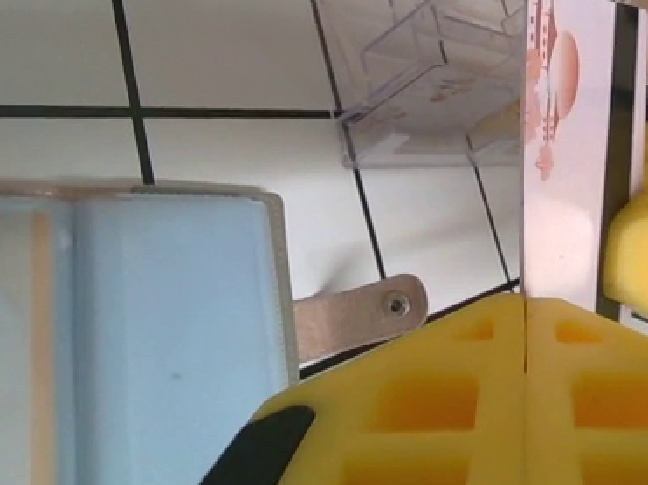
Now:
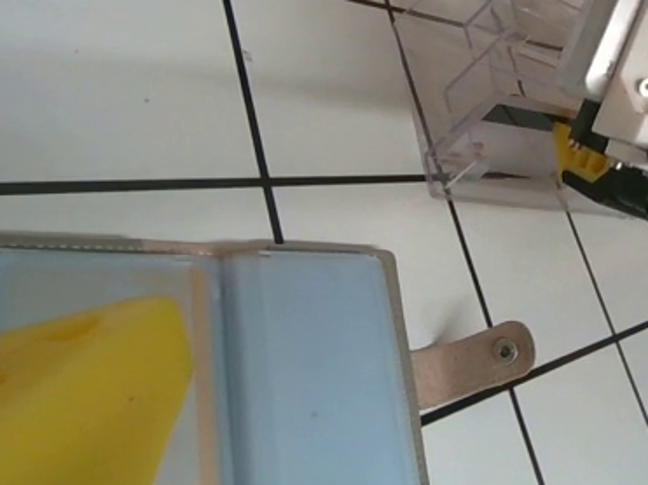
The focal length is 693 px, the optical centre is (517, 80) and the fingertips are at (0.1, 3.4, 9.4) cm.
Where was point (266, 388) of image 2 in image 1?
[120, 347]
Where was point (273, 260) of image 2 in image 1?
[136, 203]
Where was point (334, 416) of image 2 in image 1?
[199, 373]
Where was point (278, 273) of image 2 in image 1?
[142, 217]
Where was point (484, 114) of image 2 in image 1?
[405, 84]
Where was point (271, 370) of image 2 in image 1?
[127, 327]
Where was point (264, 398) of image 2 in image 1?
[117, 358]
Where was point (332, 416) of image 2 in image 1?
[197, 373]
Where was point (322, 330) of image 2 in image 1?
[191, 281]
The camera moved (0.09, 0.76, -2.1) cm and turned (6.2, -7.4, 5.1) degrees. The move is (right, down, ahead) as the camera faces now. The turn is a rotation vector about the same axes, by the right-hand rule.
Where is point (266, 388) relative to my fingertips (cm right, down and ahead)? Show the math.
Match in image 1: (120, 347)
Lens distortion: small
With the camera's turn undone = (120, 347) rotated by (-6.2, 7.4, -5.1) degrees = (242, 448)
Parallax in y = 448 − 388 = 60 px
Pixels from centre = 448 − 80 = 368 px
Depth = (focal length × move down − pixels from centre × move ahead) / parallax = (693 × 0.76 − 368 × (-2.1)) / 60 = (526.68 − (-772.8)) / 60 = 1299.48 / 60 = 21.7 cm
Right of the camera = (x − centre x) × depth / focal length = (266 − 517) × 21.7 / 693 = -7.9 cm
Down from the camera = (y − centre y) × depth / focal length = (388 − 80) × 21.7 / 693 = 9.6 cm
Offset = (right, down, depth) − fingertips = (-7.9, 9.6, 21.7) − (0.1, 3.4, 9.4) = (-8.0, 6.2, 12.3) cm
Between the fingers? no
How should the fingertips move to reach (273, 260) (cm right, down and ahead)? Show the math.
Match in image 1: (136, 203)
Lens distortion: small
With the camera's turn undone = (136, 203) rotated by (-6.2, 7.4, -5.1) degrees = (252, 301)
Parallax in y = 301 − 260 = 41 px
Pixels from centre = 301 − 80 = 221 px
Depth = (focal length × move down − pixels from centre × move ahead) / parallax = (693 × 0.76 − 221 × (-2.1)) / 41 = (526.68 − (-464.1)) / 41 = 990.78 / 41 = 24.2 cm
Right of the camera = (x − centre x) × depth / focal length = (273 − 517) × 24.2 / 693 = -8.5 cm
Down from the camera = (y − centre y) × depth / focal length = (260 − 80) × 24.2 / 693 = 6.3 cm
Offset = (right, down, depth) − fingertips = (-8.5, 6.3, 24.2) − (0.1, 3.4, 9.4) = (-8.6, 2.9, 14.8) cm
Between the fingers? no
